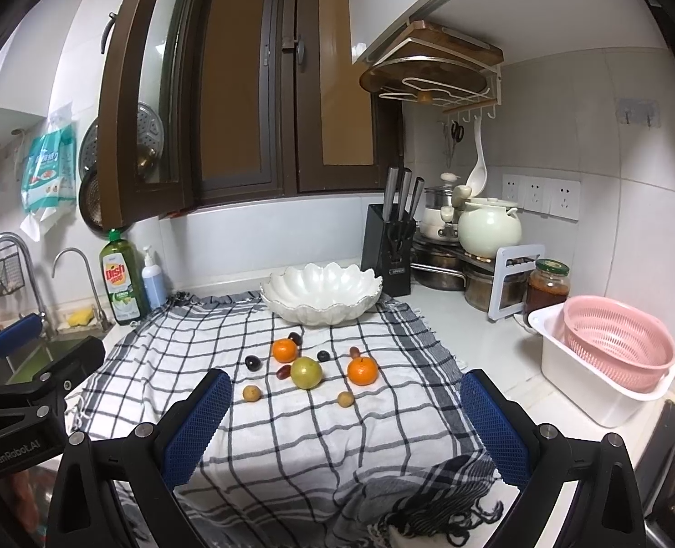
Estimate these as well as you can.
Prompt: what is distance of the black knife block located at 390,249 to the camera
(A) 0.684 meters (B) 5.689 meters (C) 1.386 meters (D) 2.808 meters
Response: A

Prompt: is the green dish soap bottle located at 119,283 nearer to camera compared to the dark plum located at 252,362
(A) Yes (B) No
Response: B

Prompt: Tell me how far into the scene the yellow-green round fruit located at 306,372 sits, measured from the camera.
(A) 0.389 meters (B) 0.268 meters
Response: A

